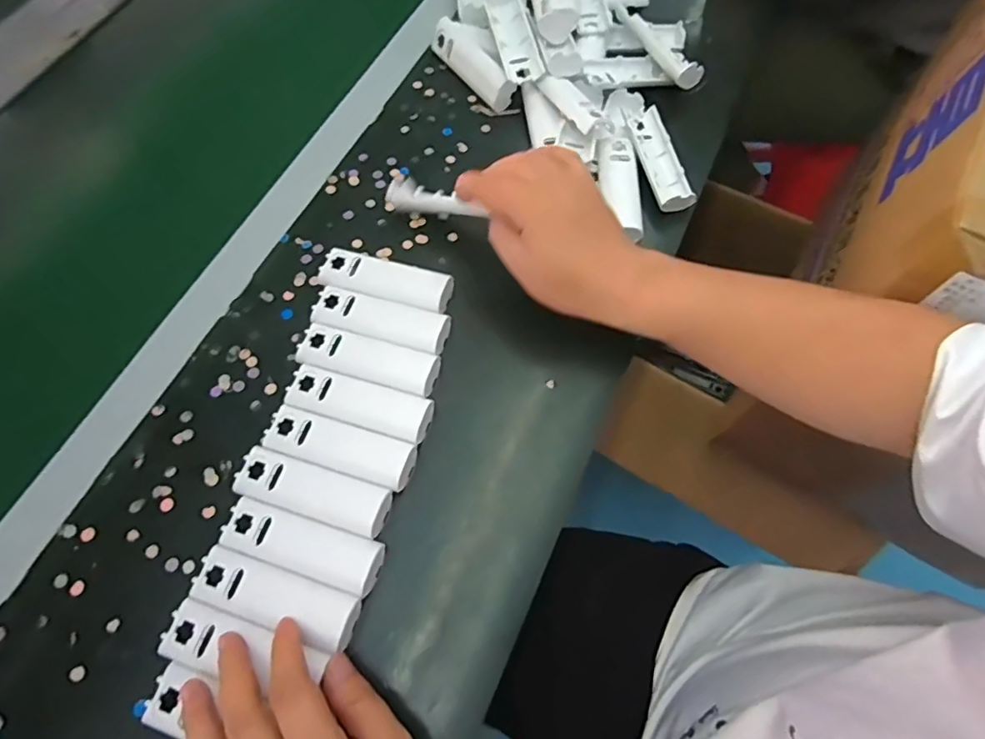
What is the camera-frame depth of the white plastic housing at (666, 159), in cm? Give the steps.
Edge pixels: (637, 114), (681, 210)
Physical size parallel to the image plane ≈ 9.2 cm
Apparent size = √((681 − 637)² + (210 − 114)²) = 106 px
Focal length ≈ 550 px
Depth = focal length × physical size / apparent size = 550 × 9.2 / 106 = 47.7 cm
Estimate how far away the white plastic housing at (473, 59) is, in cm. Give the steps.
Edge pixels: (439, 20), (513, 92)
Physical size parallel to the image plane ≈ 9.7 cm
Apparent size = √((513 − 439)² + (92 − 20)²) = 103 px
Depth = focal length × physical size / apparent size = 550 × 9.7 / 103 = 51.8 cm
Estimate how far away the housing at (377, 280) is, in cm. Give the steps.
Edge pixels: (322, 264), (451, 296)
Physical size parallel to the image plane ≈ 10.3 cm
Apparent size = √((451 − 322)² + (296 − 264)²) = 133 px
Depth = focal length × physical size / apparent size = 550 × 10.3 / 133 = 42.6 cm
